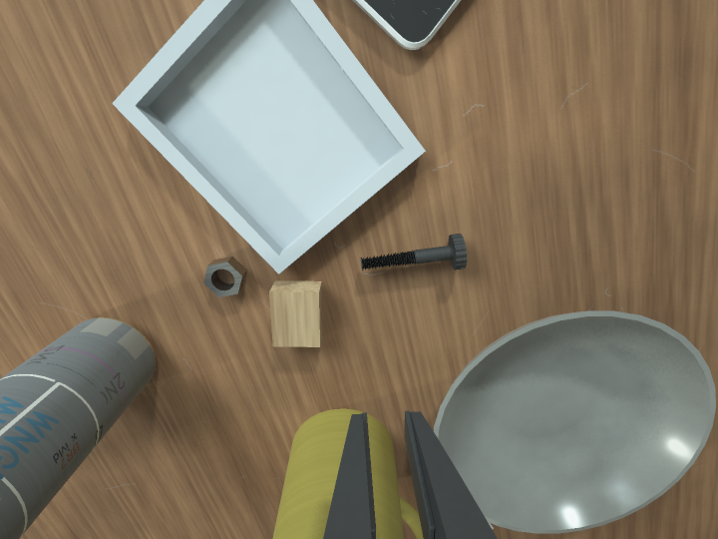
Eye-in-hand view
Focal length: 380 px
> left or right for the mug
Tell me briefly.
The mug? left.
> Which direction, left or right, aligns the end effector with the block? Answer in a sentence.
Pretty sure it's left.
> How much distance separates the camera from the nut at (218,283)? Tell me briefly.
8.6 inches, roughly.
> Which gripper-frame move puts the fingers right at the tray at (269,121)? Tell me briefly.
Roughly 1.9 inches left, 3.4 inches up and 4.5 inches forward.
